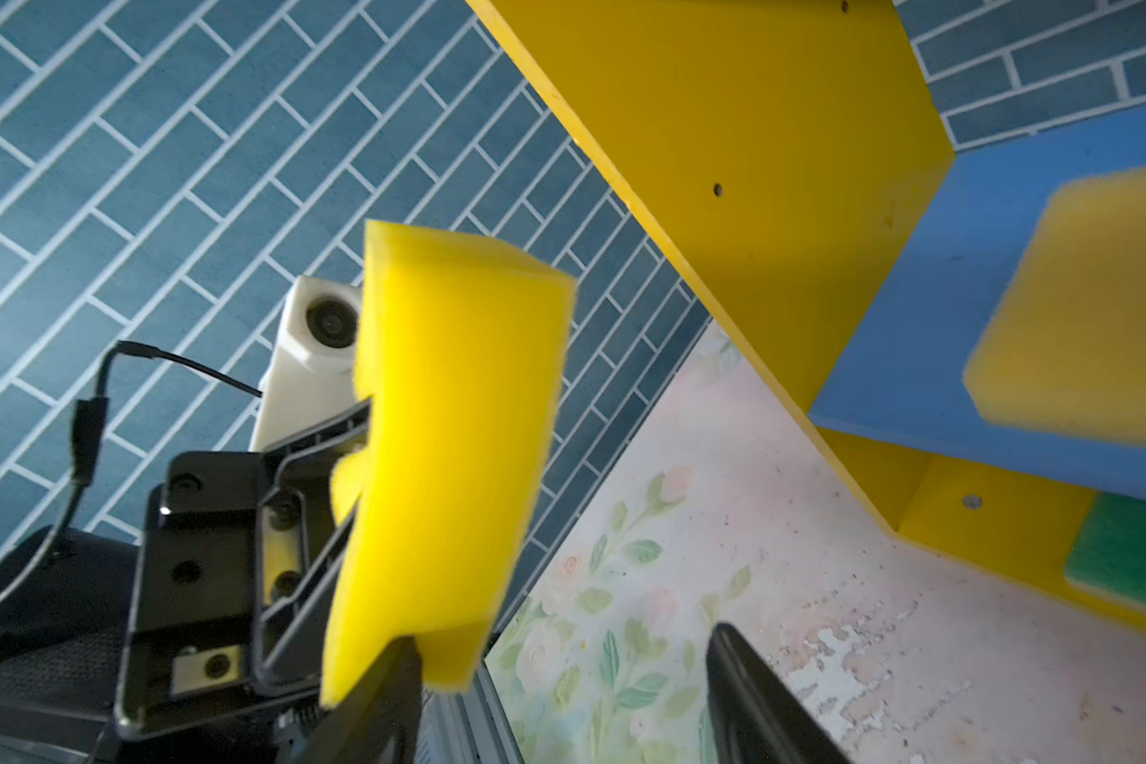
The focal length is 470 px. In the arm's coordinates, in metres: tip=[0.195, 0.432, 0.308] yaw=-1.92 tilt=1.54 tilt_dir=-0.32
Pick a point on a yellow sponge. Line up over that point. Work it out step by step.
Yellow sponge: pixel (1089, 360)
Spot straight below the gripper: (551, 651)
Offset right in the picture ~ 0.151 m
Offset up in the picture ~ 0.092 m
Picture right, in the arm's axes = (cos(yaw), sin(yaw)) = (cos(-1.92), sin(-1.92)) = (-0.342, -0.940)
Picture up, in the arm's axes = (-sin(yaw), cos(yaw)) = (0.940, -0.342)
Move = offset right * picture right + offset up * picture up = 0.151 * (-0.342, -0.940) + 0.092 * (0.940, -0.342) = (0.035, -0.173) m
Goal = tip + move = (0.195, 0.432) + (0.035, -0.173) = (0.230, 0.259) m
Distance to move = sqrt(0.035**2 + (-0.173)**2) = 0.177 m
Lined up before moving (within 0.02 m)? 0.177 >= 0.02, so no
